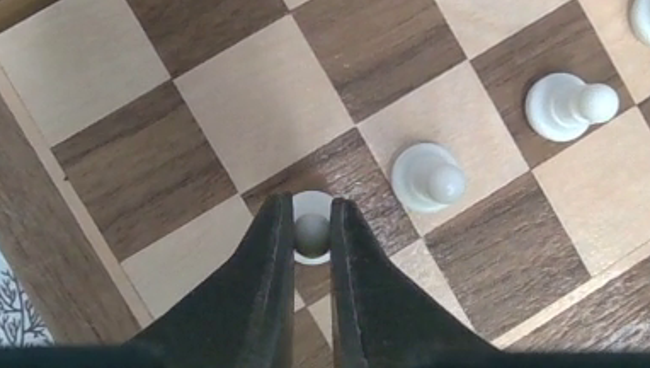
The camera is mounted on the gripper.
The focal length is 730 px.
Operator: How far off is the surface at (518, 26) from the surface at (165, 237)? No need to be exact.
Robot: Around 95 mm
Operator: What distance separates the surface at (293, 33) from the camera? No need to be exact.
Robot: Around 165 mm
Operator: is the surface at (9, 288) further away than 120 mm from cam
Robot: Yes
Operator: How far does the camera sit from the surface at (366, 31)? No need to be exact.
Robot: Around 167 mm
